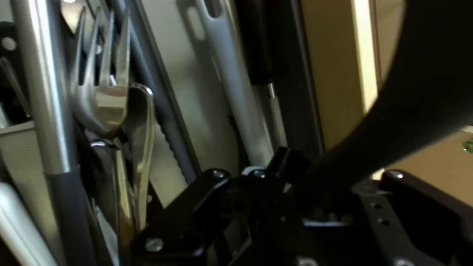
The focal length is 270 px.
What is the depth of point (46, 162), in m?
0.16
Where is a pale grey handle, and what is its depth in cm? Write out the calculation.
Location: (222, 40)
Opposite edges: (223, 85), (248, 77)
Span in the image = sqrt((248 - 223)^2 + (85 - 77)^2) = 26 px
True span ≈ 2.0 cm
Distance from the camera = focal length * true span / span in the image = 270 * 2.0 / 26 = 20.8 cm
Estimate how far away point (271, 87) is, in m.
0.23
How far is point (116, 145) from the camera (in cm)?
18.9
